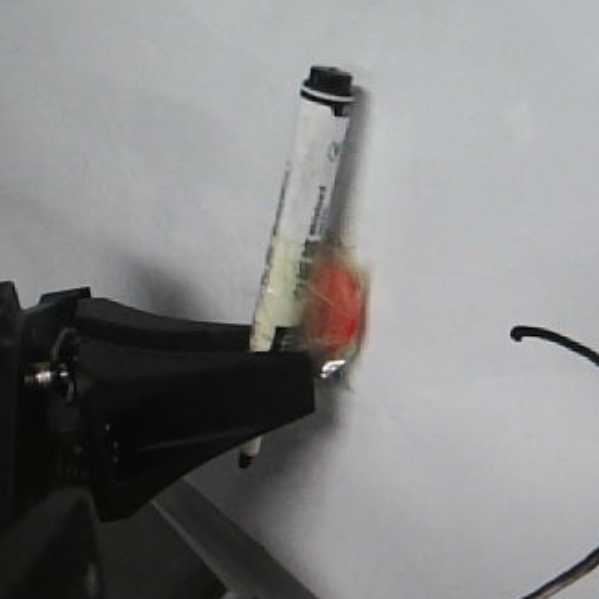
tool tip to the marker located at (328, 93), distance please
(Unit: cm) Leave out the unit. 16.6
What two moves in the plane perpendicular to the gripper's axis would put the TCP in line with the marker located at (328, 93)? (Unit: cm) left 0.5, up 3.6
